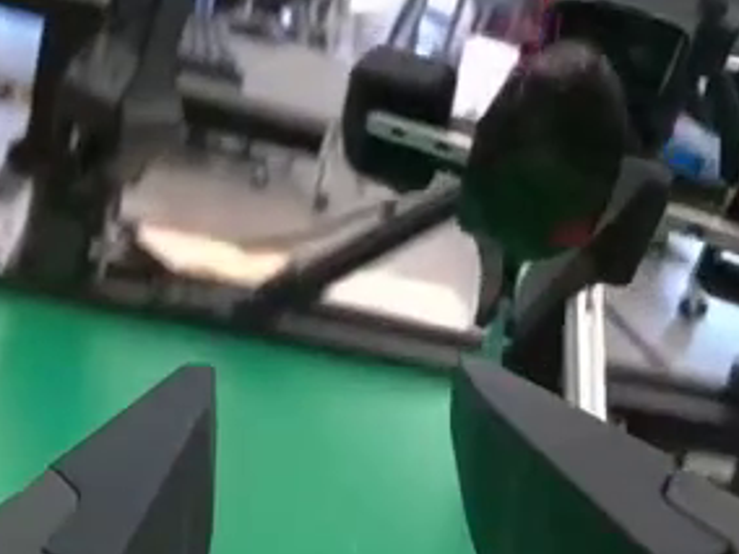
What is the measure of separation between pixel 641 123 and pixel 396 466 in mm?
271

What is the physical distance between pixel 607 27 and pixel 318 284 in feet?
1.04

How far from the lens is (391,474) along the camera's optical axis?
1.680 feet

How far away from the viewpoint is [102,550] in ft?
0.19

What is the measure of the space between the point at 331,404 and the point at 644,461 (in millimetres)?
485

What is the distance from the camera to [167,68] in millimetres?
532

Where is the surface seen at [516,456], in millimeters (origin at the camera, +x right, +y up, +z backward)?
(14, -18, -87)

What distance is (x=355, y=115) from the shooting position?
0.36m

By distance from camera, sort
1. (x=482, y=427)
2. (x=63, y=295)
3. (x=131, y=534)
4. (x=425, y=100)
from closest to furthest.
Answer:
(x=131, y=534) → (x=482, y=427) → (x=425, y=100) → (x=63, y=295)

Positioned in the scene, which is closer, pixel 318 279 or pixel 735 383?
pixel 318 279

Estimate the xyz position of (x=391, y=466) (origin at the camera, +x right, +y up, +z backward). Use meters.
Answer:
(0.011, -0.115, -0.518)

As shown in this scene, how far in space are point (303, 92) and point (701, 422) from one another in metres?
0.65

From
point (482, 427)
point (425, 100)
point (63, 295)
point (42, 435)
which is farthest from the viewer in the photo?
point (63, 295)

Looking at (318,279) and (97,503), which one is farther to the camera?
(318,279)

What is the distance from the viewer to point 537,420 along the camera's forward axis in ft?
0.30

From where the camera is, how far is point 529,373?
2.164ft

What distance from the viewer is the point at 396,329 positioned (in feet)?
2.21

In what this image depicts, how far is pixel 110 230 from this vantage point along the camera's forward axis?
577 millimetres

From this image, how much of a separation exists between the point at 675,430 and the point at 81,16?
2.562 feet

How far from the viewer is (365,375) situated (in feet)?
2.00

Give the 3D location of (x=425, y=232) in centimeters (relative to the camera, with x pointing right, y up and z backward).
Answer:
(3.6, 3.0, -58.5)

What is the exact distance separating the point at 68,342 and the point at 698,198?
0.37m

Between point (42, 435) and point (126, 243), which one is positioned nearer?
point (42, 435)
